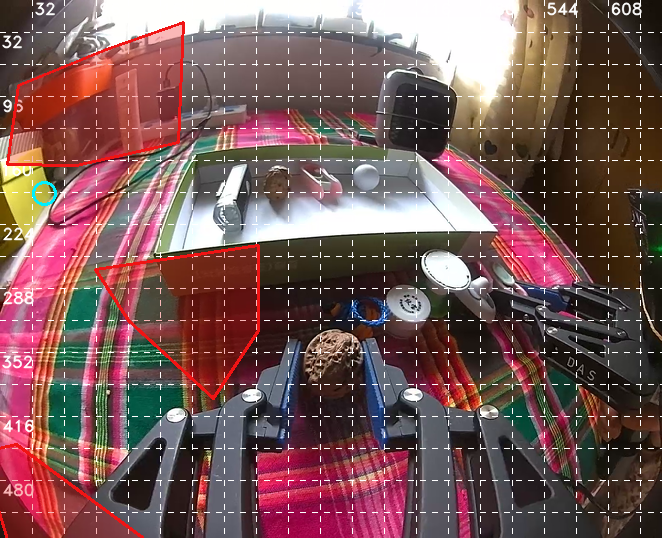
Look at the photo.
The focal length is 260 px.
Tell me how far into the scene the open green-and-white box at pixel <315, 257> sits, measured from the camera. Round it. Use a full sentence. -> The depth of the open green-and-white box at pixel <315, 257> is 14 centimeters.
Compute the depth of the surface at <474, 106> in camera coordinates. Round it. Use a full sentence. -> Looking through the camera, the surface at <474, 106> is about 56 centimeters away.
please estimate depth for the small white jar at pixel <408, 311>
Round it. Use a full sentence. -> In this image, the depth of the small white jar at pixel <408, 311> is roughly 13 centimeters.
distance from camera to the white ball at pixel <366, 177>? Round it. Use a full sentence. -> The white ball at pixel <366, 177> is at a depth of 23 centimeters.
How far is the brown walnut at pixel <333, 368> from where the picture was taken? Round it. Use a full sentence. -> Measured from the camera, the brown walnut at pixel <333, 368> is 10 centimeters away.
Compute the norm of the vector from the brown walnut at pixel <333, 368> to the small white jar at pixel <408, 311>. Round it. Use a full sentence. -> Between the brown walnut at pixel <333, 368> and the small white jar at pixel <408, 311>, the distance is 6 centimeters.
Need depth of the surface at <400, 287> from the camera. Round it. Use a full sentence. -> The surface at <400, 287> appears at a camera distance of 14 centimeters.
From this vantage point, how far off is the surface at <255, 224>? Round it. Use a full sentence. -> The camera sees the surface at <255, 224> at a depth of 19 centimeters.
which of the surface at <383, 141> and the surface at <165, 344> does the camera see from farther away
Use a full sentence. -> Out of the surface at <383, 141> and the surface at <165, 344>, the one further from the camera is the surface at <383, 141>.
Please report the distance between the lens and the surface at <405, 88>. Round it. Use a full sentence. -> The camera sees the surface at <405, 88> at a depth of 26 centimeters.
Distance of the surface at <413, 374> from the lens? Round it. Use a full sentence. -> Looking through the camera, the surface at <413, 374> is about 13 centimeters away.
